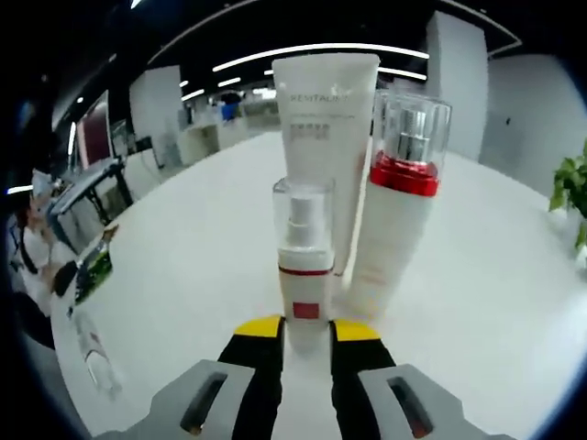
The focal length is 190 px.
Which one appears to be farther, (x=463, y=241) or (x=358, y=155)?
(x=463, y=241)

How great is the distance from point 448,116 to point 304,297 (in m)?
0.113

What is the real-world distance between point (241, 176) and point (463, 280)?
461 mm

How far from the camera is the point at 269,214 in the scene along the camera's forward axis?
28.9 cm

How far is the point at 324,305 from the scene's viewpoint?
91 millimetres

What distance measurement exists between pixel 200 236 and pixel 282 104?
22.7 centimetres

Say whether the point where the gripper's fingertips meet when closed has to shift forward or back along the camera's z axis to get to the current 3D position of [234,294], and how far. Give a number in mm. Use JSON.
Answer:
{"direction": "forward", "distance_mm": 50}

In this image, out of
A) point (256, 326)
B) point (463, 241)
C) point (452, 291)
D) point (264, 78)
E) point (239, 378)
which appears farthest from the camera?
point (264, 78)

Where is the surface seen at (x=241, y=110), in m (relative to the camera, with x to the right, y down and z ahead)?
(-0.607, -1.132, 1.519)

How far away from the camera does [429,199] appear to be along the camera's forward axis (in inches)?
3.19

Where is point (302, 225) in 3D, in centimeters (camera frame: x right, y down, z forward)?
(-0.1, -0.1, 7.4)

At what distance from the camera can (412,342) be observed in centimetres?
12.8

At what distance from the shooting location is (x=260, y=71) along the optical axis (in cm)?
328.1

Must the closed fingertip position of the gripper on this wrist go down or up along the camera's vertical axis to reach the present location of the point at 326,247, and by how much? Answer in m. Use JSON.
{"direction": "up", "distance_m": 0.048}

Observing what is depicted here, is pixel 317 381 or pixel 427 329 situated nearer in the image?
pixel 317 381

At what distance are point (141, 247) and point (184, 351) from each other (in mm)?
215

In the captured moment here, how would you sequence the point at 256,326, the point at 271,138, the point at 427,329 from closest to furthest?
the point at 256,326, the point at 427,329, the point at 271,138

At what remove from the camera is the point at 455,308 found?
14.4 centimetres

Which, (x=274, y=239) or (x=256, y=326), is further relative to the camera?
(x=274, y=239)

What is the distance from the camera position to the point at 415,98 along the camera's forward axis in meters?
0.064

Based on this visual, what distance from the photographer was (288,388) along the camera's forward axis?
0.108 meters

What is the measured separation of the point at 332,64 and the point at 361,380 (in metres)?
0.136

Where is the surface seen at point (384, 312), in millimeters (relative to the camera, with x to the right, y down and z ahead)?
(71, 74, 154)

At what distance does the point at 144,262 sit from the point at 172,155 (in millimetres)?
3998

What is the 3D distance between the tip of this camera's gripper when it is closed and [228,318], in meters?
0.091

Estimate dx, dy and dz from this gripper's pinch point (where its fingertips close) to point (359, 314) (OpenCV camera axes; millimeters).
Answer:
(36, 20, 28)

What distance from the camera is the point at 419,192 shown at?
0.080 m
